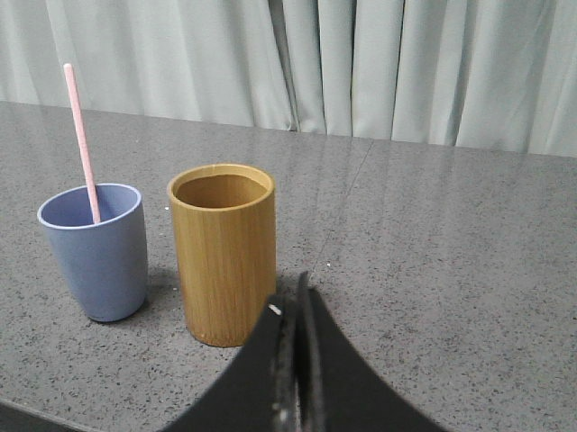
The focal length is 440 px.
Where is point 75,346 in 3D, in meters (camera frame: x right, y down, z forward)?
(-0.174, 0.116, 0.371)

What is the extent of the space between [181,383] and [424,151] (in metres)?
0.567

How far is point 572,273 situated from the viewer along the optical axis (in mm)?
451

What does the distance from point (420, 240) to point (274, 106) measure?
45.1 cm

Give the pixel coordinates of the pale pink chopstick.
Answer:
[82,145]

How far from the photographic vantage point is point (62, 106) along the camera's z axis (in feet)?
3.315

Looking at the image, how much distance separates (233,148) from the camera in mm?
777

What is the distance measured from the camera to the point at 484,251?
1.598ft

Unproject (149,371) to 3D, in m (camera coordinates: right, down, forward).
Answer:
(-0.106, 0.129, 0.347)

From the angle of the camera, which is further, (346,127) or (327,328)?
(346,127)

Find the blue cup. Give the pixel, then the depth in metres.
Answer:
[95,249], 0.346 metres

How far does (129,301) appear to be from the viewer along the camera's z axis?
391mm

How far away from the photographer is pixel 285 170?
0.689 m

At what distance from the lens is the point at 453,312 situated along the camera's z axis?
0.402 metres

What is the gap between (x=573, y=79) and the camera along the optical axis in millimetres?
669

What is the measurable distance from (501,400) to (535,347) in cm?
6.9

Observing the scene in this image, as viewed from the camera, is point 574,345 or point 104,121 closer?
point 574,345

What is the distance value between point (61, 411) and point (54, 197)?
169 millimetres

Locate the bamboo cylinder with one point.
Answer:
(223, 253)

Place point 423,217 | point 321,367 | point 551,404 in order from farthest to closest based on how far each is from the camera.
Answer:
point 423,217 > point 551,404 > point 321,367
